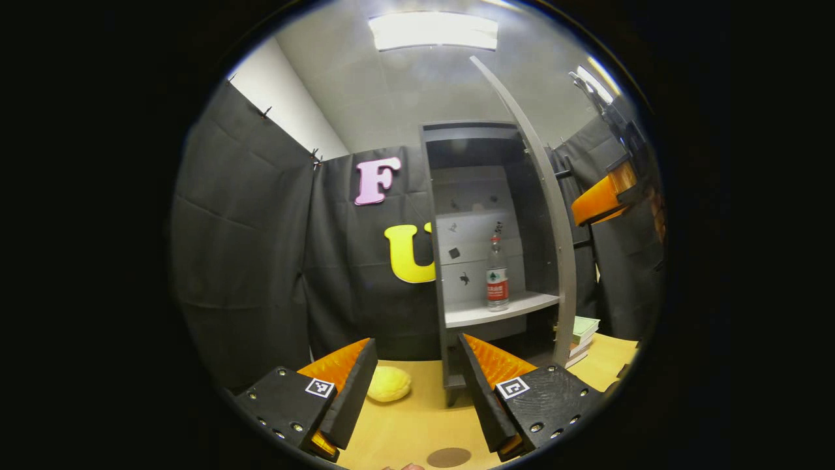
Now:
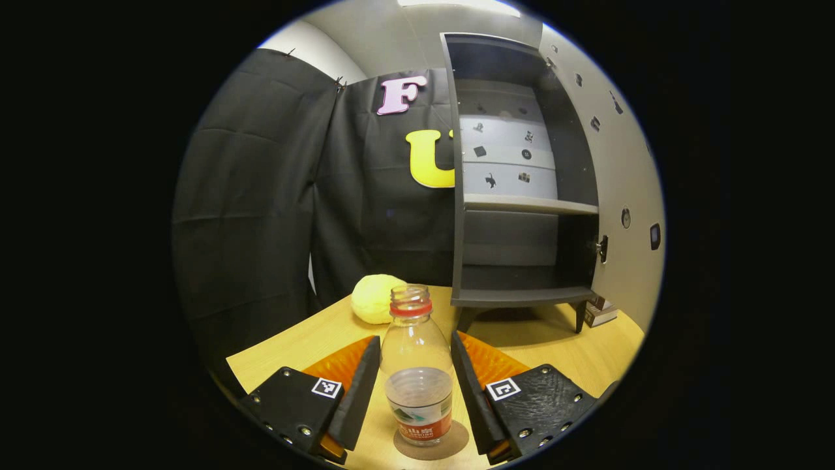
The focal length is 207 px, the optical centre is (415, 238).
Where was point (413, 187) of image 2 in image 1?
[395, 283]
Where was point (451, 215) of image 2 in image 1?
[433, 308]
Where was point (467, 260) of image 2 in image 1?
[451, 348]
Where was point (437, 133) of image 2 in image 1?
[413, 228]
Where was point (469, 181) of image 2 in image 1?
[446, 283]
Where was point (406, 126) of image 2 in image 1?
[383, 218]
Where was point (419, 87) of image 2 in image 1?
[393, 172]
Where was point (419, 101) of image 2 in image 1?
[394, 189]
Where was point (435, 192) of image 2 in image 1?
[416, 286]
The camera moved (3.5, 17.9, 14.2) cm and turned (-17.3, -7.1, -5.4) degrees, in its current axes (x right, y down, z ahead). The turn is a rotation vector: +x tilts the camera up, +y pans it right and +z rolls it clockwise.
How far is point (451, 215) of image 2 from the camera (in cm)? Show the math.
Same point in image 1: (433, 308)
Lens distortion: too large to triangulate
Estimated depth ≈ 80.9 cm
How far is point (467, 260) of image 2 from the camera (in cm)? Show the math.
Same point in image 1: (451, 348)
Lens distortion: too large to triangulate
Estimated depth ≈ 65.2 cm
